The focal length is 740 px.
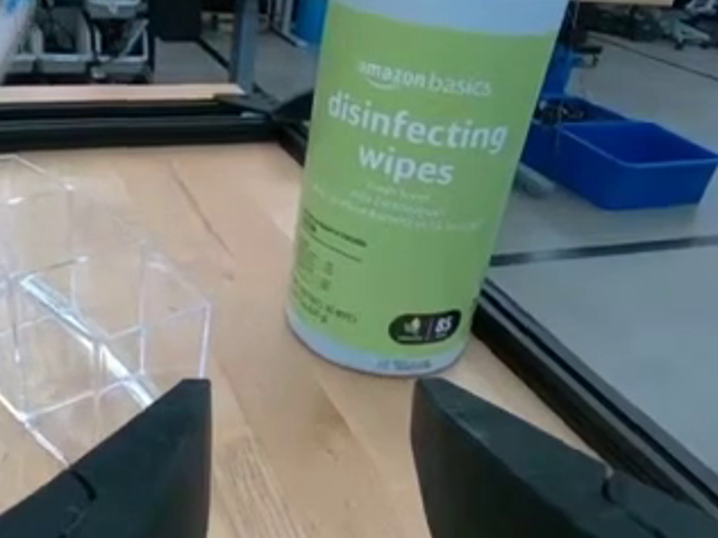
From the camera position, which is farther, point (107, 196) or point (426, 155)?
point (107, 196)

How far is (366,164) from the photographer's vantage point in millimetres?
345

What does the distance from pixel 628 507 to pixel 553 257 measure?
259.2 centimetres

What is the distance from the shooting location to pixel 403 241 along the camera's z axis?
358 millimetres

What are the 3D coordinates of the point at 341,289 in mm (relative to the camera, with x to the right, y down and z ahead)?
(-10, 10, 378)

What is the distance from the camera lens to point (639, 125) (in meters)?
3.137

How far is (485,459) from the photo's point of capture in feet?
0.273

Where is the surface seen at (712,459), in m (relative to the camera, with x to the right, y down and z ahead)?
(0.784, 0.432, 1.789)

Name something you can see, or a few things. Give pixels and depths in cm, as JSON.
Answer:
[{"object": "cup", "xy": [67, 312], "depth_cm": 39.6}, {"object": "canister", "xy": [423, 141], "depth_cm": 33.3}]

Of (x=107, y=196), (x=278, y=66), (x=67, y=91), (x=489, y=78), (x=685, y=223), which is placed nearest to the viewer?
(x=489, y=78)

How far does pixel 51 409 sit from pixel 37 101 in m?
0.420

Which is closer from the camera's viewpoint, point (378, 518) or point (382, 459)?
point (378, 518)

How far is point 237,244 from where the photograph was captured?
19.84 inches

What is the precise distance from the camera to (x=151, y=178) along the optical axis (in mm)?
577

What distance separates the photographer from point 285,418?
35.5cm

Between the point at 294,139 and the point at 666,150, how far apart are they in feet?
9.283

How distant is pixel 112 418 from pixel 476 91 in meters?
0.219

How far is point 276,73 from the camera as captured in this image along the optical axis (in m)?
3.446
